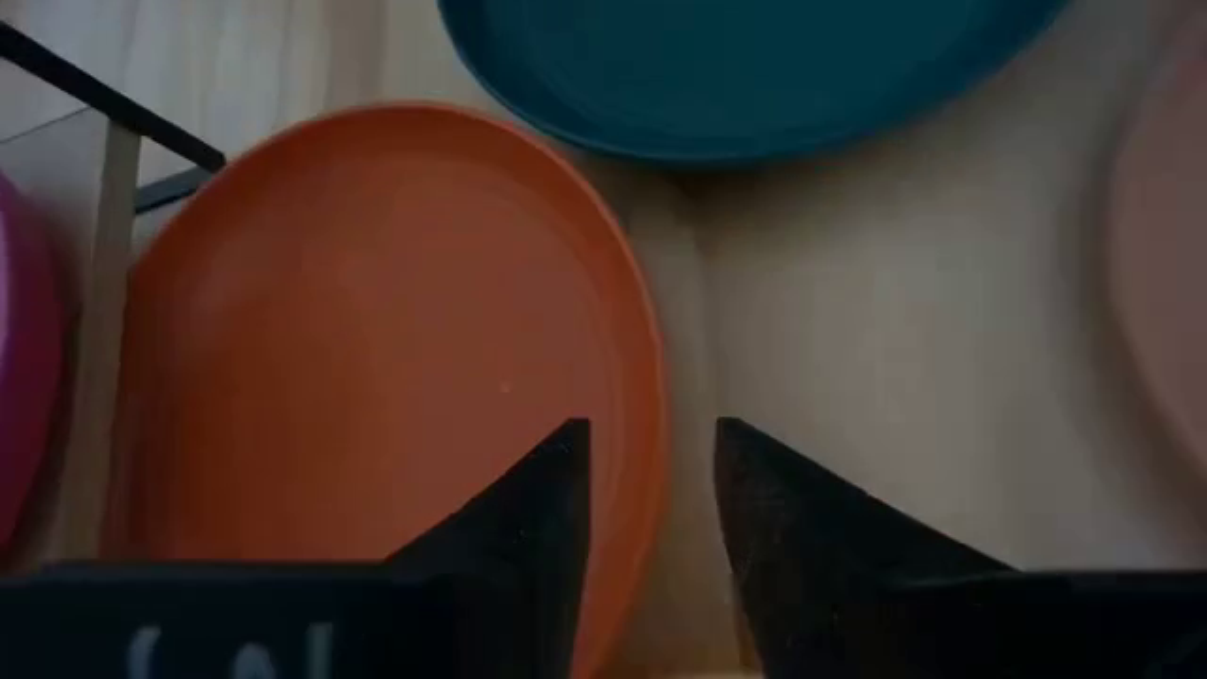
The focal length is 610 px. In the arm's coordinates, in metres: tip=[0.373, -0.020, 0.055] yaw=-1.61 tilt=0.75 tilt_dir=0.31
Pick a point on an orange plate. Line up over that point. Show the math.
Orange plate: at (378, 359)
Going straight down, the gripper lands at: (714, 488)
Gap right in the image ~ -0.109 m
Gap up in the image ~ 0.046 m
Image right, in the arm's axes = (cos(yaw), sin(yaw)) = (cos(-1.61), sin(-1.61)) = (-0.039, -0.999)
Image up, in the arm's axes = (-sin(yaw), cos(yaw)) = (0.999, -0.039)
Move = gap right * image right + gap up * image up = -0.109 * (-0.039, -0.999) + 0.046 * (0.999, -0.039) = (0.050, 0.107) m
New position = tip + move = (0.373, -0.020) + (0.050, 0.107) = (0.423, 0.087) m
Distance to move = sqrt(0.050**2 + 0.107**2) = 0.118 m
Lined up already (within 0.02 m)? 0.118 >= 0.02, so no
